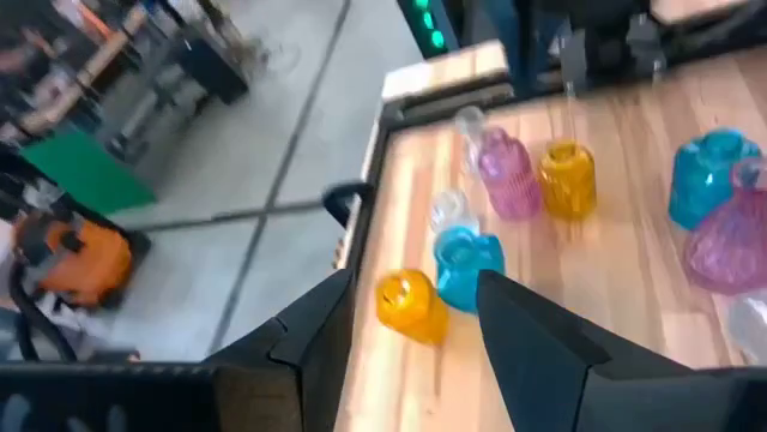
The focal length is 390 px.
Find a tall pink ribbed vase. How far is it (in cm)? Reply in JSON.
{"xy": [507, 174], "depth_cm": 46.8}
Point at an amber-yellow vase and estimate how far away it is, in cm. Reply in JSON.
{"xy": [566, 167], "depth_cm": 42.7}
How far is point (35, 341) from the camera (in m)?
2.26
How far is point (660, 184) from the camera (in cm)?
45.1
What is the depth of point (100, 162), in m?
2.74
